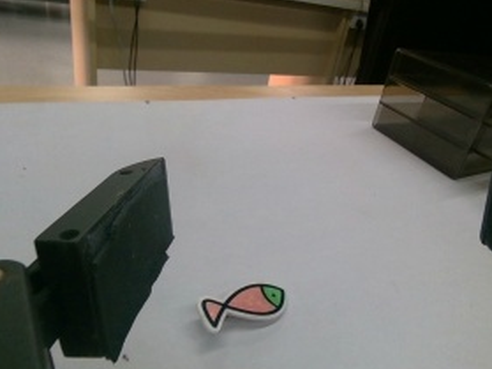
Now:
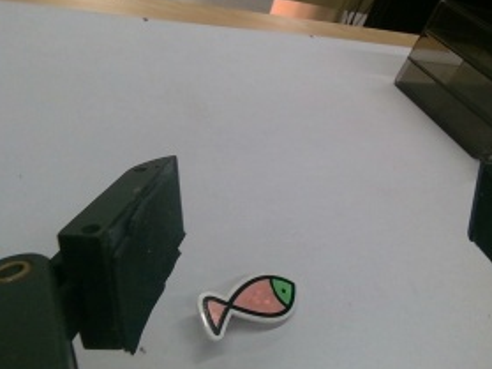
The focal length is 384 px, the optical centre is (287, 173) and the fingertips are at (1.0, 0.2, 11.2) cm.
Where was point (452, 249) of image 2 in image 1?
[434, 257]
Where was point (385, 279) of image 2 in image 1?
[369, 283]
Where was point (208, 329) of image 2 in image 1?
[207, 323]
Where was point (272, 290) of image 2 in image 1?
[263, 295]
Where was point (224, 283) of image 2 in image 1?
[221, 292]
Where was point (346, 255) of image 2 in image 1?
[331, 265]
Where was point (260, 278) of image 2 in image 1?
[251, 285]
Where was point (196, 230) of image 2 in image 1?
[196, 256]
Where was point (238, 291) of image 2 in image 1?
[232, 296]
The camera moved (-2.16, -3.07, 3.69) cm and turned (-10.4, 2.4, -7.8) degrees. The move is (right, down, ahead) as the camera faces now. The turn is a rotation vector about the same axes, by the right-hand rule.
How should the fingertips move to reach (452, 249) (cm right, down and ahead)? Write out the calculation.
Same point in image 1: (434, 257)
Lens distortion: small
Without the rotation = (434, 257) rotated by (10.4, -2.4, 7.8) degrees = (405, 203)
Shift in x = 405 − 452 = -47 px
Pixels from centre = 405 − 287 = 118 px
Depth = (focal length × move right − pixels from centre × move ahead) / shift = (384 × (-2.16) − 118 × 3.69) / (-47) = (-829.44 − 435.42) / (-47) = -1264.86 / (-47) = 26.9 cm
Right of the camera = (x − centre x) × depth / focal length = (452 − 287) × 26.9 / 384 = 11.6 cm
Down from the camera = (y − centre y) × depth / focal length = (249 − 173) × 26.9 / 384 = 5.3 cm
From the fingertips = (right, down, depth) − fingertips = (11.6, 5.3, 26.9) − (1.0, 0.2, 11.2) = (10.6, 5.1, 15.7) cm
Between the fingers? no
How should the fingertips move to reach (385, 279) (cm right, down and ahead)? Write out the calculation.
Same point in image 1: (369, 283)
Lens distortion: small
Without the rotation = (369, 283) rotated by (10.4, -2.4, 7.8) degrees = (339, 219)
Shift in y = 219 − 279 = -60 px
Pixels from centre = 219 − 173 = 46 px
Depth = (focal length × move down − pixels from centre × move ahead) / shift = (384 × (-3.07) − 46 × 3.69) / (-60) = (-1178.88 − 169.74) / (-60) = -1348.62 / (-60) = 22.5 cm
Right of the camera = (x − centre x) × depth / focal length = (385 − 287) × 22.5 / 384 = 5.7 cm
Down from the camera = (y − centre y) × depth / focal length = (279 − 173) × 22.5 / 384 = 6.2 cm
From the fingertips = (right, down, depth) − fingertips = (5.7, 6.2, 22.5) − (1.0, 0.2, 11.2) = (4.7, 6.0, 11.3) cm
Between the fingers? no
